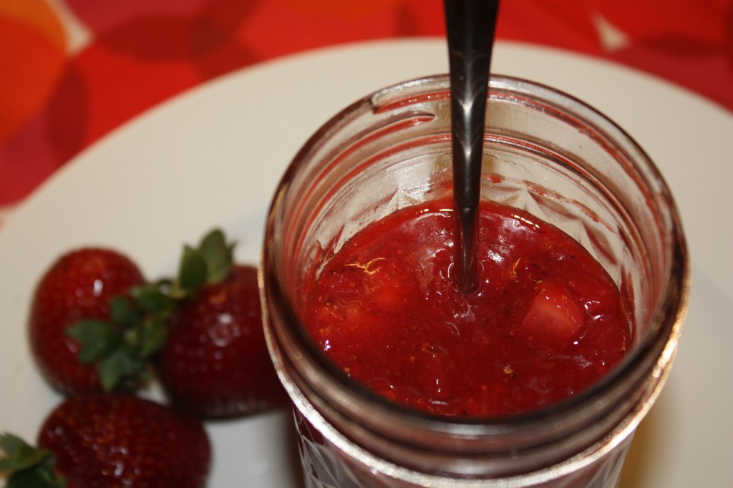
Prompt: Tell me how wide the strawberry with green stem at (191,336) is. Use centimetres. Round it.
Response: roughly 4cm

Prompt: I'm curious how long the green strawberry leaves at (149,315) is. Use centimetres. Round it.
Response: roughly 4cm

